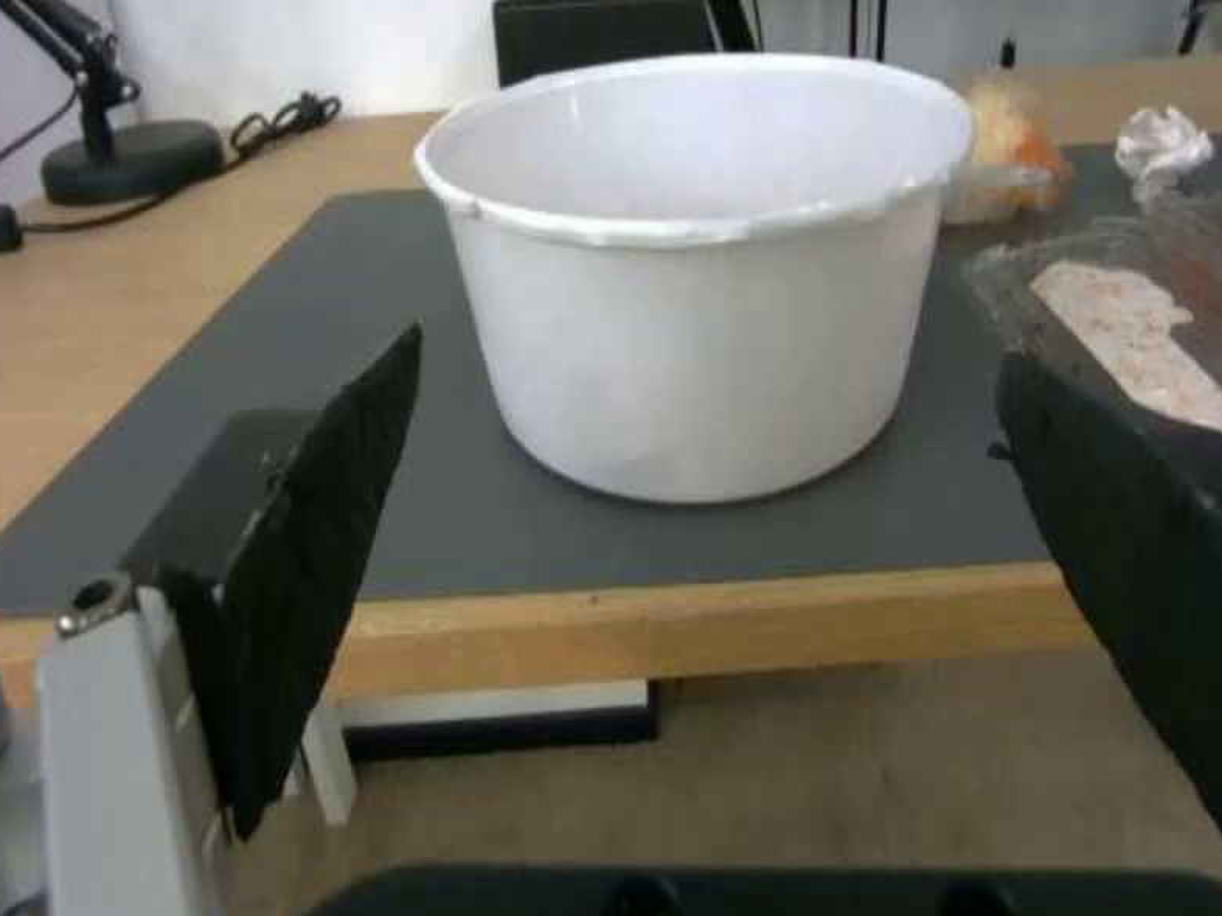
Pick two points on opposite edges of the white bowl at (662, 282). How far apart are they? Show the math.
Actual span: about 17.0 cm
Edges: (472, 307), (931, 249)
Apparent span = sqrt((931 - 472)^2 + (307 - 249)^2) = 463 px
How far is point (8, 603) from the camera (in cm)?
27.4
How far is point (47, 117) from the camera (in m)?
0.818
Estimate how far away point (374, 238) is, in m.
0.535
